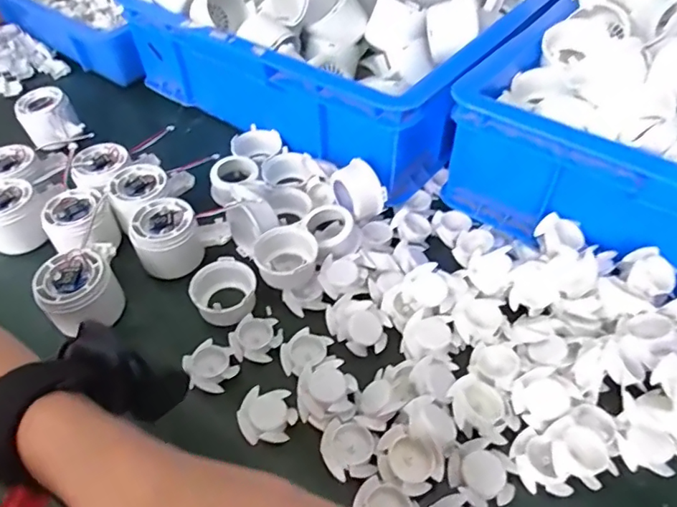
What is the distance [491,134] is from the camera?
0.418m

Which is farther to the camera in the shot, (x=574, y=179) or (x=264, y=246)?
(x=264, y=246)

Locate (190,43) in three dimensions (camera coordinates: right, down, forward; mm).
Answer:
(-156, -221, 519)

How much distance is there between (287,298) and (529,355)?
0.626 feet

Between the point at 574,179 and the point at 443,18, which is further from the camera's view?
the point at 443,18

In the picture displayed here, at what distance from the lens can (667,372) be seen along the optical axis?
0.336 meters

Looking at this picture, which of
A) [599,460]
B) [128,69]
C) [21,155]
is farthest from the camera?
[128,69]

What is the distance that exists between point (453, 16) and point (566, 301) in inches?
11.76

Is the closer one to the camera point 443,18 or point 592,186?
point 592,186

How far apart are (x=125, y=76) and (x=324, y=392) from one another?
553 mm

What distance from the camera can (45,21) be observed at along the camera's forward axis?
2.237 feet

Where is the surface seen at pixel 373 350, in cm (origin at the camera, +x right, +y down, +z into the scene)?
(2.7, 7.5, 39.1)

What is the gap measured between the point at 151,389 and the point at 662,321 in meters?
0.342

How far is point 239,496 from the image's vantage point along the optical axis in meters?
0.203

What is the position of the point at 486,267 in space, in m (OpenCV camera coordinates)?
(0.119, 0.011, 0.418)

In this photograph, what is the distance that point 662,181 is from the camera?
13.65 inches

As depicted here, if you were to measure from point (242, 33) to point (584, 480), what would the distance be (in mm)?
473

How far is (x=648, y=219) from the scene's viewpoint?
0.373 m

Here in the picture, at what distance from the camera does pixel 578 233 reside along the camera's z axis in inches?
16.39

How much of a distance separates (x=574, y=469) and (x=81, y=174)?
465 millimetres

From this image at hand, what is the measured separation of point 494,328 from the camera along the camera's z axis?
38.8cm

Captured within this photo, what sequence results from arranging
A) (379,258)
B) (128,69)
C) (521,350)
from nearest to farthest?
(521,350), (379,258), (128,69)

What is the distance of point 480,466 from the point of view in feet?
1.083
